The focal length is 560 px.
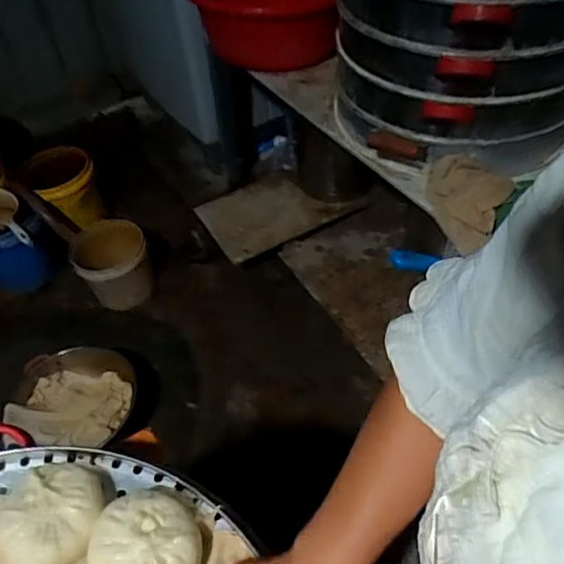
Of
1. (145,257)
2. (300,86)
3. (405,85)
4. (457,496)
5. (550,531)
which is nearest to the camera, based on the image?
(550,531)

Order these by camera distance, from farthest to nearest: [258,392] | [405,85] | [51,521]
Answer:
1. [258,392]
2. [405,85]
3. [51,521]

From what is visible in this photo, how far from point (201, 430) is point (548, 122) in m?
1.123

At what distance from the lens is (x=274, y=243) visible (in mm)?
1865

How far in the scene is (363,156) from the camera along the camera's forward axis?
3.893ft

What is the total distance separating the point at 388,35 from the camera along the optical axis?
0.999 meters

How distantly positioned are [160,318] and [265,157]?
0.755m

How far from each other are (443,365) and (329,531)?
144 mm

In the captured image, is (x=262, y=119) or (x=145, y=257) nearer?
(x=145, y=257)

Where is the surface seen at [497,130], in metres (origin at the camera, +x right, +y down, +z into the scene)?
(0.418, -0.294, 1.077)

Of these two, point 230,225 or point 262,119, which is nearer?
point 230,225

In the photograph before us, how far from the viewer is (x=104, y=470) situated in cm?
56.2

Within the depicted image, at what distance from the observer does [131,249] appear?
1.765 m

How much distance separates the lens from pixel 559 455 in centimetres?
23.4

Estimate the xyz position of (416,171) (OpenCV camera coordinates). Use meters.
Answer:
(0.278, -0.228, 1.151)

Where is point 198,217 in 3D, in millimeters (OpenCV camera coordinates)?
(-294, -227, 1957)

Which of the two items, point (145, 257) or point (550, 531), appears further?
point (145, 257)

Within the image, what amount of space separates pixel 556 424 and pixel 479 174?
96.9 centimetres

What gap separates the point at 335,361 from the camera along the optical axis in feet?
5.321

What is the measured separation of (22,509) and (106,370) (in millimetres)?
1057

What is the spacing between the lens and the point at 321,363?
162.5 cm

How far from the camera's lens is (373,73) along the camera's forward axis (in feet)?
3.400

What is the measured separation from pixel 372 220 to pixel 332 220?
14.0cm
